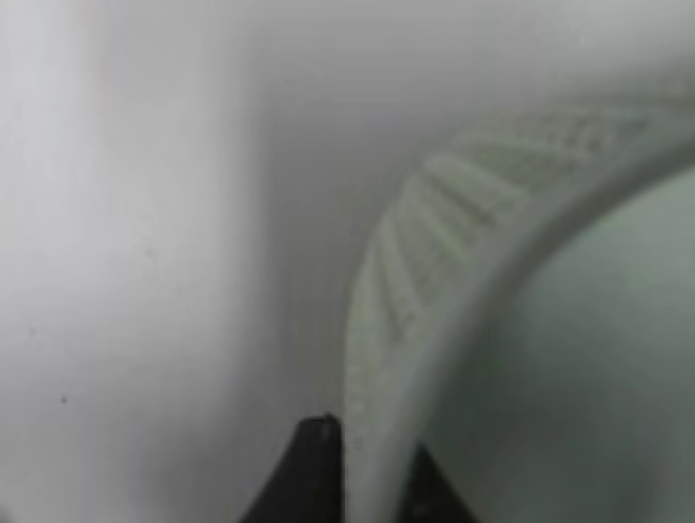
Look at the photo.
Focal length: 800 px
How far is the spot at pixel (575, 298) from where the picture was taken?
Options: 5.8 inches | 3.0 inches
-> 5.8 inches
Work out how far the spot at pixel (160, 181) is from the camera's viewpoint.
Options: 5.7 inches | 3.8 inches | 2.6 inches
-> 5.7 inches
how far is it the spot at pixel (418, 104) to the spot at pixel (575, 298)
Options: 1.8 inches | 1.1 inches
-> 1.8 inches
please estimate depth for the spot at pixel (189, 448)
Options: 11.7 inches | 6.2 inches
-> 6.2 inches
